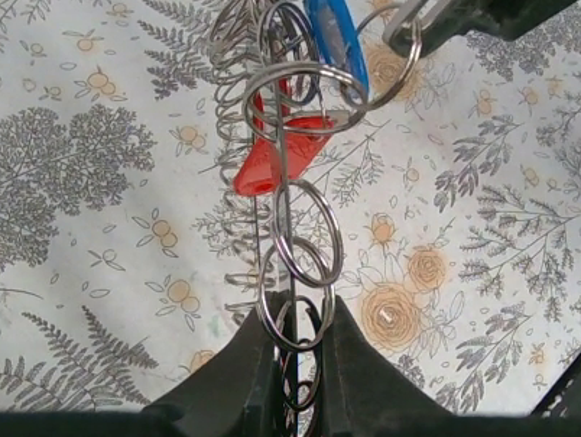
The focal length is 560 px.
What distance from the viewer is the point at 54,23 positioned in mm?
337

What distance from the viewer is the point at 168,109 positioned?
342 mm

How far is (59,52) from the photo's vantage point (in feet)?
1.091

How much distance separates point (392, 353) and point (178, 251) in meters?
0.141

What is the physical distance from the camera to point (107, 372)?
289 mm

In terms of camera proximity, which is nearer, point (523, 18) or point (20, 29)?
point (523, 18)

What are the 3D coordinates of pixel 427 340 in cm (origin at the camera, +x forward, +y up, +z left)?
(34.6, -7.6, -8.5)

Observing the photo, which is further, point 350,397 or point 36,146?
point 36,146

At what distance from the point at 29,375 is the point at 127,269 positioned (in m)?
0.070

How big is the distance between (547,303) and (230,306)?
0.221 metres

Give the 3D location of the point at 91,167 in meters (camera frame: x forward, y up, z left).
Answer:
(0.318, 0.028, 0.110)

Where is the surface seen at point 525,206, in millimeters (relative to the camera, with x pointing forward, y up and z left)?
(399, 9, -170)

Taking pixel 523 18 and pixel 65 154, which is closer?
pixel 523 18

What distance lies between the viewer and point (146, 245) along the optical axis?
31.4 cm

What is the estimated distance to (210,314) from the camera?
0.313 metres

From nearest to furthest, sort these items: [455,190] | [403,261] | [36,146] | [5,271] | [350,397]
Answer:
[350,397] < [5,271] < [36,146] < [403,261] < [455,190]

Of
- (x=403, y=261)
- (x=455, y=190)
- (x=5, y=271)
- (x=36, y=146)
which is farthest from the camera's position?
(x=455, y=190)

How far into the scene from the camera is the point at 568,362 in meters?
0.372

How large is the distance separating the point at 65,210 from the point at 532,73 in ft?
1.174

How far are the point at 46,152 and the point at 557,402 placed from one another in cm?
35.0

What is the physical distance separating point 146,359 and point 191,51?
7.45 inches

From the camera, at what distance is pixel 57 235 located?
0.302 m

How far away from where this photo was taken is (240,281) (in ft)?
1.060
